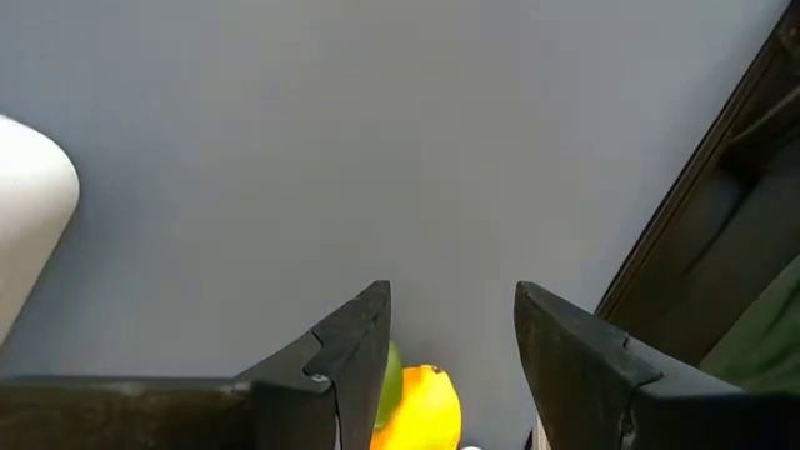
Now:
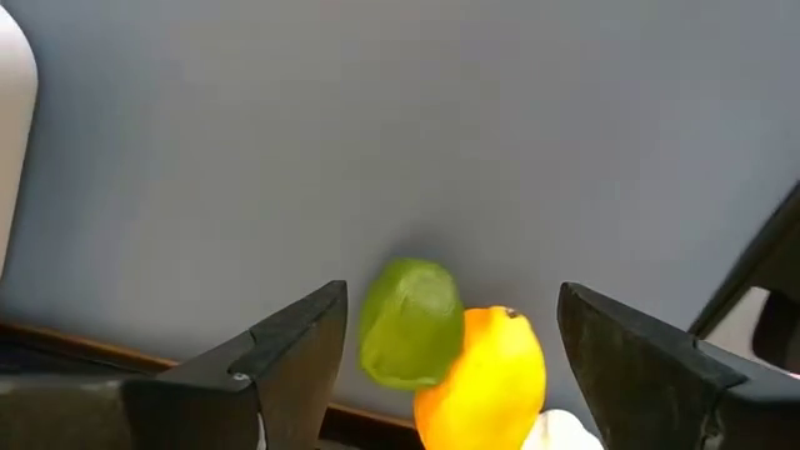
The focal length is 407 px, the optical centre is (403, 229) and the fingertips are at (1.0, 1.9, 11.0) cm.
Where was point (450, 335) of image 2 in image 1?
[393, 388]
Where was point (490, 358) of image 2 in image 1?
[422, 405]
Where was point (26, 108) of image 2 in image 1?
[68, 213]
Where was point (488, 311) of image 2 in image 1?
[419, 369]
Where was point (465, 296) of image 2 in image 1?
[403, 358]
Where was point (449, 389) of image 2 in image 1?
[392, 431]
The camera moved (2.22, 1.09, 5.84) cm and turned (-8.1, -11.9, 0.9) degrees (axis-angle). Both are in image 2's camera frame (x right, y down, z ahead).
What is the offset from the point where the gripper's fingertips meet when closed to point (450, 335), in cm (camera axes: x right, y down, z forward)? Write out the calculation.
Same point in image 1: (393, 388)
Lens distortion: small
With the camera's turn undone = (393, 388) rotated by (8.1, 11.9, -0.9) degrees = (479, 326)
Disparity in x = 479 - 450 = 29 px
Pixels from centre = 479 - 403 = 76 px
Depth = (focal length · move right - pixels from centre · move ahead) / disparity = (407 · 2.22 - 76 · 5.84) / 29 = (903.54 - 443.84) / 29 = 459.7 / 29 = 15.9 cm
Right of the camera = (x - centre x) · depth / focal length = (450 - 403) · 15.9 / 407 = 1.8 cm
Down from the camera = (y - centre y) · depth / focal length = (335 - 229) · 15.9 / 407 = 4.1 cm
From the fingertips = (right, down, depth) - fingertips = (1.8, 4.1, 15.9) - (1.0, 1.9, 11.0) = (0.8, 2.2, 4.9) cm
Between the fingers? no
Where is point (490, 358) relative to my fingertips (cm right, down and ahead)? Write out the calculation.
Same point in image 1: (422, 405)
Lens distortion: small
With the camera's turn undone = (422, 405) rotated by (8.1, 11.9, -0.9) degrees = (508, 343)
Disparity in x = 508 - 490 = 18 px
Pixels from centre = 508 - 403 = 105 px
Depth = (focal length · move right - pixels from centre · move ahead) / disparity = (407 · 2.22 - 105 · 5.84) / 18 = (903.54 - 613.2) / 18 = 290.34 / 18 = 16.1 cm
Right of the camera = (x - centre x) · depth / focal length = (490 - 403) · 16.1 / 407 = 3.4 cm
Down from the camera = (y - centre y) · depth / focal length = (358 - 229) · 16.1 / 407 = 5.1 cm
From the fingertips = (right, down, depth) - fingertips = (3.4, 5.1, 16.1) - (1.0, 1.9, 11.0) = (2.4, 3.2, 5.1) cm
Between the fingers? no
